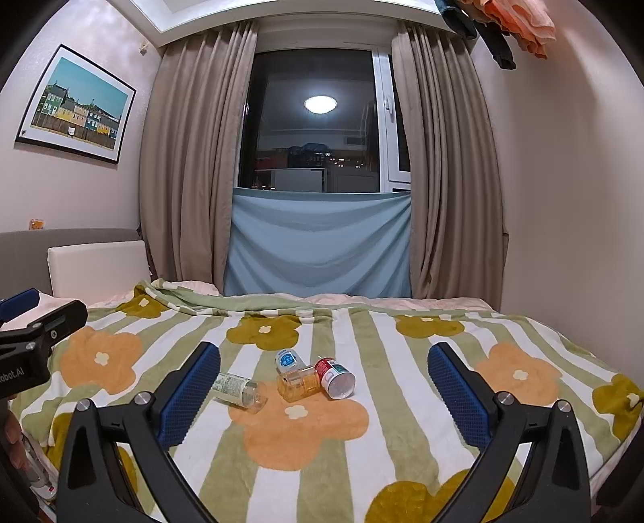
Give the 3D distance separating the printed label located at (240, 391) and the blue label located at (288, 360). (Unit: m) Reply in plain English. The segment joining the printed label located at (240, 391) and the blue label located at (288, 360) has a length of 0.14 meters.
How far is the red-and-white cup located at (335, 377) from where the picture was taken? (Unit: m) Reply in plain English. The camera is separated from the red-and-white cup located at (335, 377) by 0.44 meters.
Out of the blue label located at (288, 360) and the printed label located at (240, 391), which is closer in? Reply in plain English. When the blue label located at (288, 360) and the printed label located at (240, 391) are compared by distance to the camera, the closer is the printed label.
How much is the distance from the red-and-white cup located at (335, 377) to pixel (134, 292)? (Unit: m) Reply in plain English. A straight line from the red-and-white cup located at (335, 377) to pixel (134, 292) would be 0.88 meters long.
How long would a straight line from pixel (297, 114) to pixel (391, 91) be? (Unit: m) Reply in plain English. A string stretched from pixel (297, 114) to pixel (391, 91) would measure 0.56 meters.
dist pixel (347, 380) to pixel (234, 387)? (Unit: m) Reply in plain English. Pixel (234, 387) lies at a distance from pixel (347, 380) of about 0.21 meters.
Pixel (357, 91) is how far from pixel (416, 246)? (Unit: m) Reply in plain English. Between pixel (416, 246) and pixel (357, 91), the distance is 0.96 meters.
